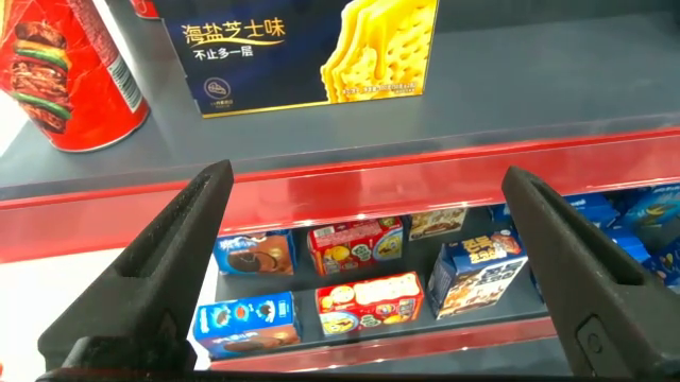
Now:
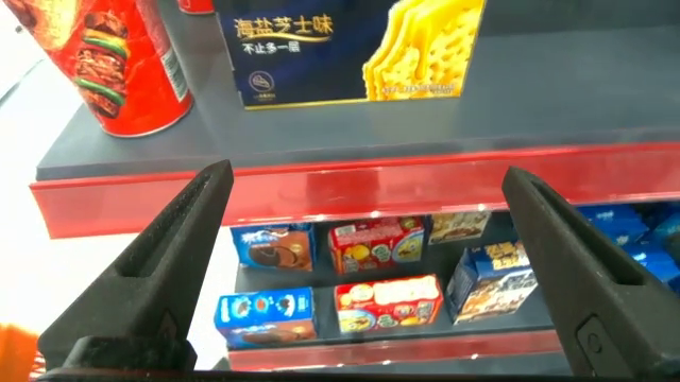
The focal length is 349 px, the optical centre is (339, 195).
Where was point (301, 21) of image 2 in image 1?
[252, 25]
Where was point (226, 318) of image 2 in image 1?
[206, 329]
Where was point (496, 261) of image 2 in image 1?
[473, 255]
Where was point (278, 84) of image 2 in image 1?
[235, 90]
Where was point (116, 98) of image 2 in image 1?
[60, 111]
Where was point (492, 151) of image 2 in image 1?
[454, 149]
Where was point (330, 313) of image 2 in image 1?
[313, 316]
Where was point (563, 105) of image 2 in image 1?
[524, 99]
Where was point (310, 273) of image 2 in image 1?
[292, 276]
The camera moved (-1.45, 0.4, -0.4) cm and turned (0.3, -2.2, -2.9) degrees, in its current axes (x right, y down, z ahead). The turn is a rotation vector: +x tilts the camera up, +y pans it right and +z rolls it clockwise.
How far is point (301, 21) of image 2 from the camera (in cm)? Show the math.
Match in image 1: (252, 25)
Lens distortion: small
Corrected for the turn = (252, 25) rotated by (-0.3, 2.2, 2.9) degrees = (275, 25)
Disparity in x = 275 − 301 = -26 px
Pixels from centre = 275 − 339 = -64 px
Depth = (focal length × move right − pixels from centre × move ahead) ÷ disparity = (349 × (-1.45) − (-64) × (-0.4)) ÷ (-26) = (-506.05 − 25.6) ÷ (-26) = -531.65 ÷ (-26) = 20.4 cm
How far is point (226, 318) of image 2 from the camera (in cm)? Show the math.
Match in image 1: (206, 329)
Lens distortion: small
Corrected for the turn = (206, 329) rotated by (-0.3, 2.2, 2.9) degrees = (214, 323)
Disparity in x = 214 − 226 = -12 px
Pixels from centre = 214 − 339 = -125 px
Depth = (focal length × move right − pixels from centre × move ahead) ÷ disparity = (349 × (-1.45) − (-125) × (-0.4)) ÷ (-12) = (-506.05 − 50) ÷ (-12) = -556.05 ÷ (-12) = 46.3 cm
